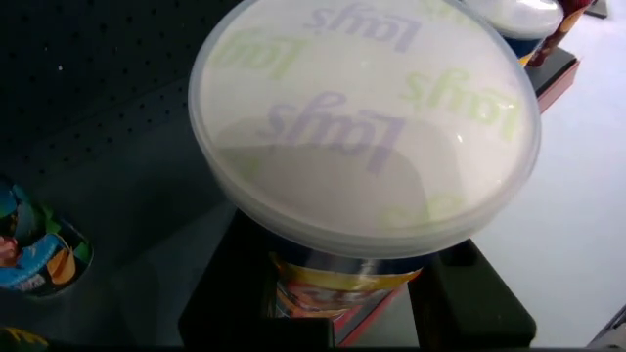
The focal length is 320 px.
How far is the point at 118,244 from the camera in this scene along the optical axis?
0.316m

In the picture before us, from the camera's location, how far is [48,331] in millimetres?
270

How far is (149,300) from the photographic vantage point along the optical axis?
288 mm

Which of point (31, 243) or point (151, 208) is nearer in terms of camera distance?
point (31, 243)

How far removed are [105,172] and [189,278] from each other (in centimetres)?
17.3

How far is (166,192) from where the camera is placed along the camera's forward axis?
354 millimetres

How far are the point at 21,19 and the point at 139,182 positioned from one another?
0.173 m

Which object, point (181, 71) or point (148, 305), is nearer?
point (148, 305)

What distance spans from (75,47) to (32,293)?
0.744 feet

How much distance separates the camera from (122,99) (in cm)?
36.2

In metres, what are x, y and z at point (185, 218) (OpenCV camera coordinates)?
(-0.134, 0.038, 0.337)

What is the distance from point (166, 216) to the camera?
337 millimetres

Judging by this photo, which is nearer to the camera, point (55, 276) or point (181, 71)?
point (55, 276)

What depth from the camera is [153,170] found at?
14.57 inches

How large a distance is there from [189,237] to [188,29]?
0.777 feet

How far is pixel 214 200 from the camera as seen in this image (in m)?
0.349

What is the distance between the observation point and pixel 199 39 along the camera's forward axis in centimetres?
38.1

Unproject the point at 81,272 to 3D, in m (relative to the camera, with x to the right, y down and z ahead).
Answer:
(-0.213, 0.083, 0.294)

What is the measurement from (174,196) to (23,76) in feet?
0.559

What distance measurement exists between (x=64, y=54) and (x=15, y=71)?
0.041m

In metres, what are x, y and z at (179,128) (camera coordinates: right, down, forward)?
(-0.171, -0.070, 0.411)
